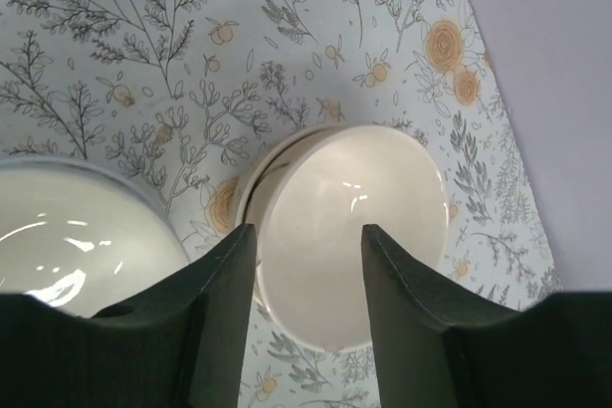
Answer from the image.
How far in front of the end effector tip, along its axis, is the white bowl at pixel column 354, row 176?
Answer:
Approx. 86 millimeters.
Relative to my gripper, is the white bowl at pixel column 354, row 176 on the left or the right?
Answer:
Right.
